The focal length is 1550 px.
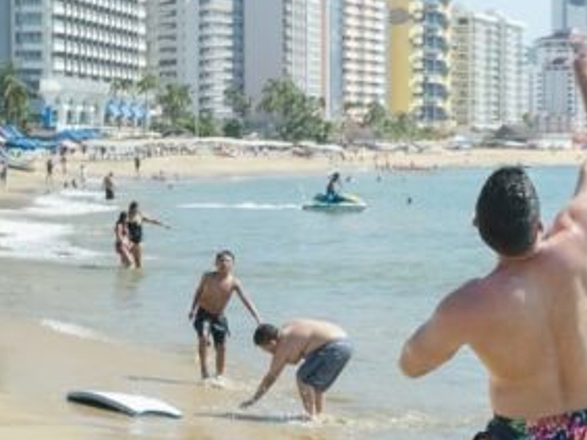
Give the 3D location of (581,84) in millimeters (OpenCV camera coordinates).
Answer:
(891, -423, 4731)

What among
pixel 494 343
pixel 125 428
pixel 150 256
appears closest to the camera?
pixel 494 343

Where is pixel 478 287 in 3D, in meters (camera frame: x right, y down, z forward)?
(0.52, 0.19, 4.38)

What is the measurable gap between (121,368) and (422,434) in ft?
14.6

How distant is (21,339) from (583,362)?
46.3 ft

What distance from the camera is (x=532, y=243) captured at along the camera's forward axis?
440cm

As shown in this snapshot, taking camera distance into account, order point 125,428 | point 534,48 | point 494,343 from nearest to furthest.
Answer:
point 494,343
point 534,48
point 125,428

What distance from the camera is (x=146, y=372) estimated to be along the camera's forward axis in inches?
625

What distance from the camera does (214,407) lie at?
44.3ft

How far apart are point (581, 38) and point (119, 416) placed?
27.5 feet

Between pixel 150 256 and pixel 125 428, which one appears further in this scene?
pixel 150 256

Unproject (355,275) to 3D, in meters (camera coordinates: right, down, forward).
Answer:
(1.30, 1.14, 32.30)

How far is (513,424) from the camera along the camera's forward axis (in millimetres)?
4429

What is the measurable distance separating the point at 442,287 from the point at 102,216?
25.2 m

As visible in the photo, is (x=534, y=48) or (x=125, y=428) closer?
(x=534, y=48)

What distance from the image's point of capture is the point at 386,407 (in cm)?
1408

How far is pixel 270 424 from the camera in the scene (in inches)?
498

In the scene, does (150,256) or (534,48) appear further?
(150,256)

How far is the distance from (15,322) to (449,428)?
27.8ft

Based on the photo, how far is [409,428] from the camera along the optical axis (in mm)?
12865

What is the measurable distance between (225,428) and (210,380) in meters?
2.97

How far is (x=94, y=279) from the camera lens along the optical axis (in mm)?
27813

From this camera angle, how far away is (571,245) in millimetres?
4444
